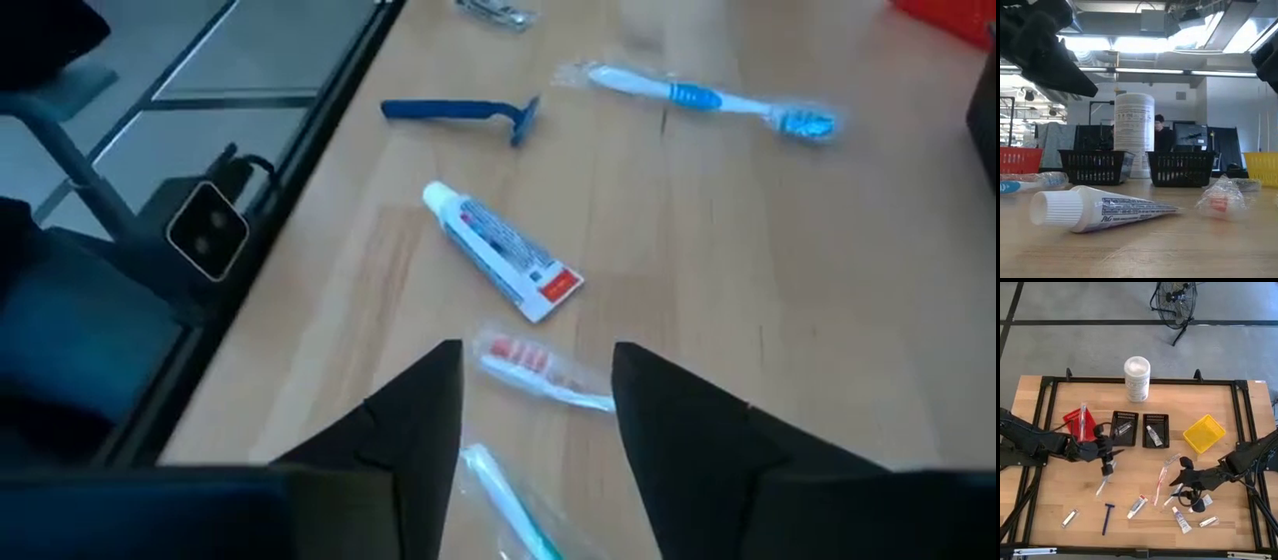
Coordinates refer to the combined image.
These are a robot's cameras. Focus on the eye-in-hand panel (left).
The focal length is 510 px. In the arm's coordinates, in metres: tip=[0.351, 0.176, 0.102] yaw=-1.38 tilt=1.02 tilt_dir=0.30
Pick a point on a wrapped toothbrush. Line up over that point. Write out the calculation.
Wrapped toothbrush: at (537, 373)
Going straight down, the gripper lands at: (572, 497)
Offset right in the image ≈ -0.010 m
Offset up in the image ≈ 0.049 m
Image right, in the arm's axes = (cos(yaw), sin(yaw)) = (cos(-1.38), sin(-1.38)) = (0.190, -0.982)
Image up, in the arm's axes = (-sin(yaw), cos(yaw)) = (0.982, 0.190)
Move = offset right * image right + offset up * image up = -0.010 * (0.190, -0.982) + 0.049 * (0.982, 0.190) = (0.046, 0.019) m
Target = tip + move = (0.351, 0.176) + (0.046, 0.019) = (0.397, 0.195) m
Distance to move = sqrt(0.046^2 + 0.019^2) = 0.050 m
Lined up to begin with (within 0.02 m)? 0.050 >= 0.02, so no
